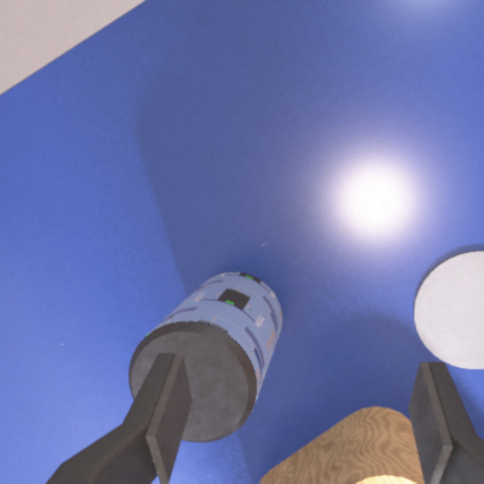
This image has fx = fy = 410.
**Question:** If the jaws kept going straight ahead, would they pass within 4 cm of the can at (217, 351)? (Y/N)
**Answer:** N

**Question:** What is the depth value of the coaster at (478, 310)? Give it in centimetres.
**Answer:** 31.0

**Question:** Pixel (102, 348) closer than 40 cm to the fingertips? (Y/N)
**Answer:** Y

**Question:** Straight-line distance, gripper fingertips to pixel (95, 384)? Give it in centimetres.
**Answer:** 30.4

**Question:** Tell me whether the jaws would still fall short of the can at (217, 351) once pushed 4.4 cm along their axis. (Y/N)
**Answer:** Y

**Question:** do i go right to grab the coaster at (478, 310)? (Y/N)
**Answer:** Y

